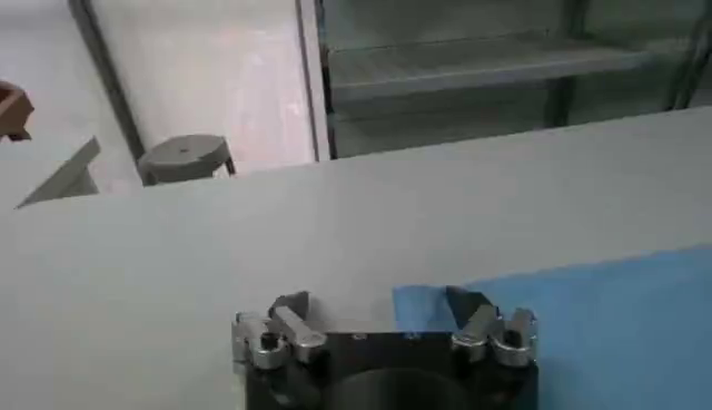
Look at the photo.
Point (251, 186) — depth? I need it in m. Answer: 0.364
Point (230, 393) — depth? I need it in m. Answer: 0.182
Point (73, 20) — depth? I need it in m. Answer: 1.222
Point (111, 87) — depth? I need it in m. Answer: 1.325
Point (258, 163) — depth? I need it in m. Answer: 1.563
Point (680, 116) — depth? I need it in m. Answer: 0.449
